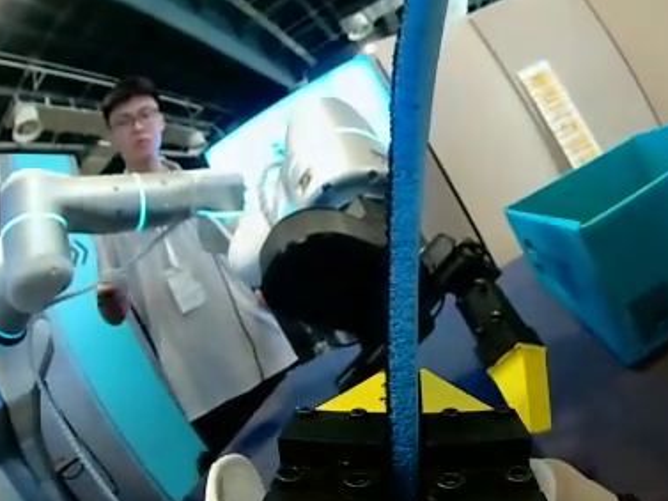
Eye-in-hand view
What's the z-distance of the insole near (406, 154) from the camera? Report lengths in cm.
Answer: 7.0
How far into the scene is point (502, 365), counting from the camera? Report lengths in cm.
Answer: 14.2
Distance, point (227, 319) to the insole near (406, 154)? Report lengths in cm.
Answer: 98.5
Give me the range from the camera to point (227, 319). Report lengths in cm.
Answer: 98.3
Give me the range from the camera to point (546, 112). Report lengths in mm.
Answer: 1760
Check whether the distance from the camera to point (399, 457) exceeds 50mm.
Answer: Yes.
